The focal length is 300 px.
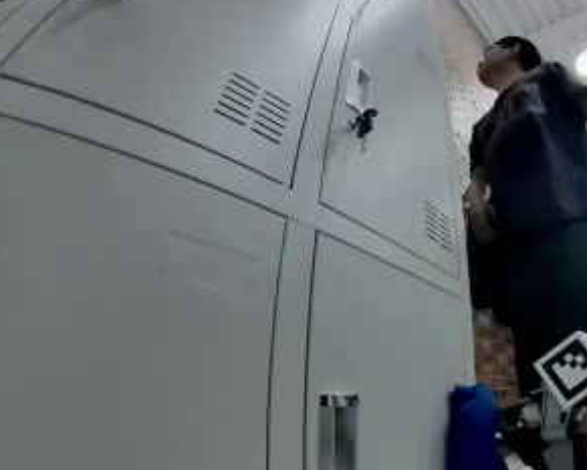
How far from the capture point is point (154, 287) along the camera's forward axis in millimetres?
205

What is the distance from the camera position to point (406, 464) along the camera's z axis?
0.230 m

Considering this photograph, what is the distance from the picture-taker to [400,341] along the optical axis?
0.971 feet

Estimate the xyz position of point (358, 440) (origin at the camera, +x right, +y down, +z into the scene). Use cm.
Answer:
(4.6, 17.6, 22.1)

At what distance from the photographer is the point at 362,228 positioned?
332mm

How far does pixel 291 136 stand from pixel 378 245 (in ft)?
0.474

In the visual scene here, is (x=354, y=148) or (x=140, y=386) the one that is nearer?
(x=140, y=386)

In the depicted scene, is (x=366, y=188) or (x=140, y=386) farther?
(x=366, y=188)

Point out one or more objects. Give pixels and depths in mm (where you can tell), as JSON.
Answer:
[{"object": "person", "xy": [555, 271]}, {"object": "cloth", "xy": [473, 440], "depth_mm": 247}]

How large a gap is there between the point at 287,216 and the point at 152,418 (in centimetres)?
18.6

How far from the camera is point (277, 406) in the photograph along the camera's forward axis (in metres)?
0.205

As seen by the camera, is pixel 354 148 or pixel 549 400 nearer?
pixel 549 400

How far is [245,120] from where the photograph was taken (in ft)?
0.995

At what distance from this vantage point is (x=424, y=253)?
0.384 metres

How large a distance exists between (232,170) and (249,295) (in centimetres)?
10.5

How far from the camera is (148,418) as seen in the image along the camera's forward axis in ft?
0.544

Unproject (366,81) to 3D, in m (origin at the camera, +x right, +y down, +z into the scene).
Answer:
(0.093, -0.234, 0.463)

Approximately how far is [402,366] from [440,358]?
78 millimetres
